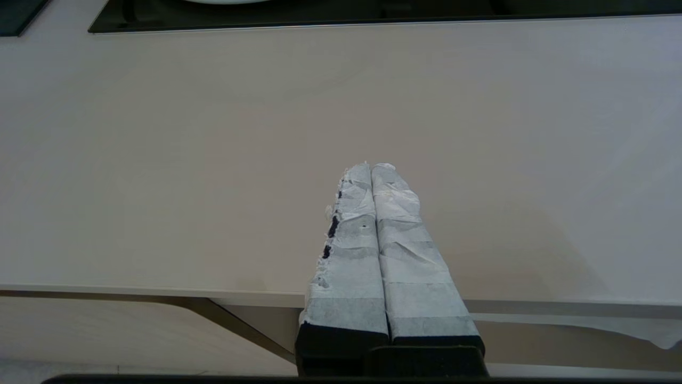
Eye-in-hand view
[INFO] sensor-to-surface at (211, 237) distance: 23 centimeters
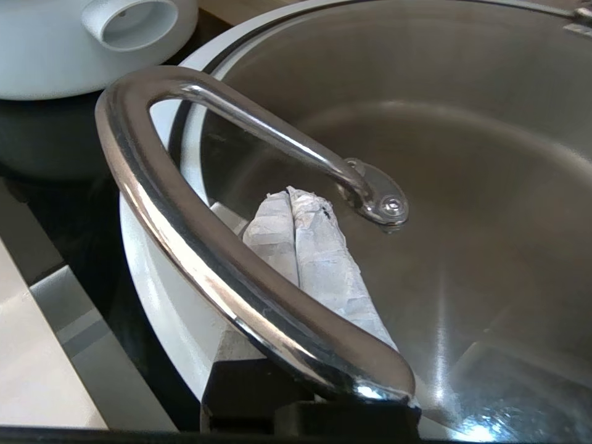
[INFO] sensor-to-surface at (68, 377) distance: 22 centimeters
